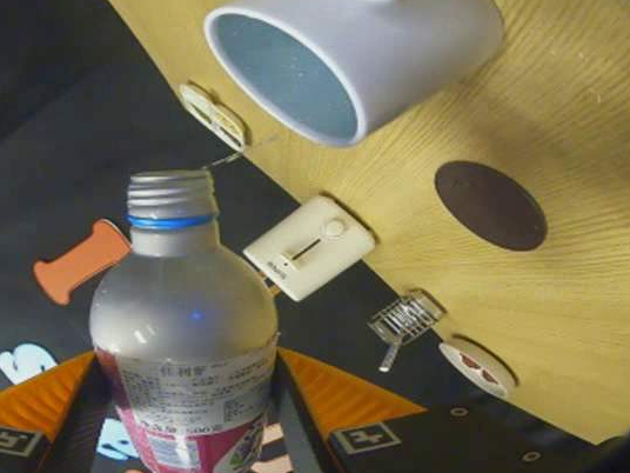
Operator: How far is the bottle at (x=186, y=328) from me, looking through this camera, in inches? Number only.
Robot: 3.8
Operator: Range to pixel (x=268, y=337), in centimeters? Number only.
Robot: 11.4
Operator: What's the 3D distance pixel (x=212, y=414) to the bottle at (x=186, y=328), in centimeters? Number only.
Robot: 3.7
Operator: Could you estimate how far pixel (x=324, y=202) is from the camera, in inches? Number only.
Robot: 17.7
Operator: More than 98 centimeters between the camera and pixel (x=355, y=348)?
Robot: No.
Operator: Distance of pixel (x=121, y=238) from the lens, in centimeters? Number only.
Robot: 68.3
